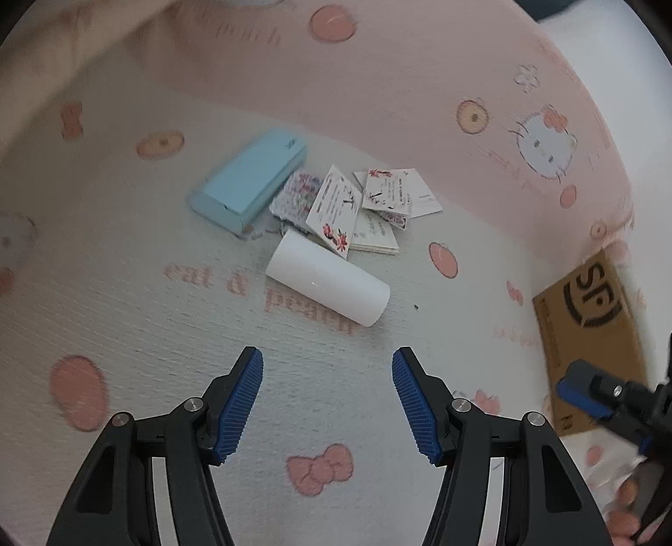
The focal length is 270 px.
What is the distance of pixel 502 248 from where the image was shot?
0.471 metres

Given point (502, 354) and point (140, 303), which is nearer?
point (140, 303)

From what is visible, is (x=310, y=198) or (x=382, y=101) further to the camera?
(x=382, y=101)

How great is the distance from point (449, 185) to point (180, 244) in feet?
1.448

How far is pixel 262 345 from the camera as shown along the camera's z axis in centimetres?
19.7

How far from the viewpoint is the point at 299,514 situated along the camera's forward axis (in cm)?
13.6

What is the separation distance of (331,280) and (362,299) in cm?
3.0

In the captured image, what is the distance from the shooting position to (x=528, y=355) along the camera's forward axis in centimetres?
35.1

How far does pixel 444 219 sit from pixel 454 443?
0.396m

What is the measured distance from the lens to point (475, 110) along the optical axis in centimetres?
35.7

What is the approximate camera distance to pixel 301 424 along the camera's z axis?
0.177 meters

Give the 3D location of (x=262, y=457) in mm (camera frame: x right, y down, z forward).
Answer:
(-51, 129, 152)

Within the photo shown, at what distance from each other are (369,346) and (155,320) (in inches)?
7.22

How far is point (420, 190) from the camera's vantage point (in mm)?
408

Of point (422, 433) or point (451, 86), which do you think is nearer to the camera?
point (422, 433)

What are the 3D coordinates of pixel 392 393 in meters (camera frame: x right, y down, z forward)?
(0.051, 0.108, 0.222)

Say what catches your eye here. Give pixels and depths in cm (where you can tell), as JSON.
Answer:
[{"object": "light blue flat box", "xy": [249, 180], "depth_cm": 23.4}, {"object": "white paper roll", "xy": [327, 284], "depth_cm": 21.3}, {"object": "pink patterned quilt", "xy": [380, 80], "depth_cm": 33.3}, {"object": "brown cardboard box", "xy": [594, 337]}]

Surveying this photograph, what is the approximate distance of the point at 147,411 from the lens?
0.132 metres
